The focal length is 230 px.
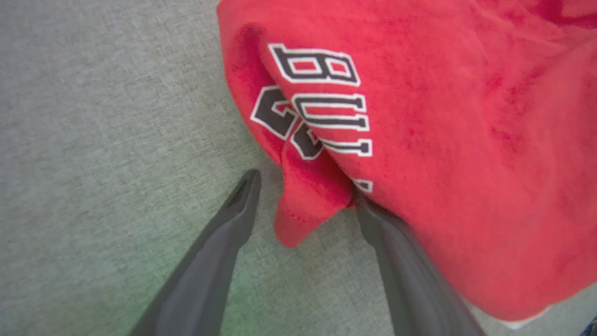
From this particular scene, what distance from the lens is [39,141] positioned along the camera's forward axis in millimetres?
83

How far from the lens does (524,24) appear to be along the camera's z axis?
0.144 m
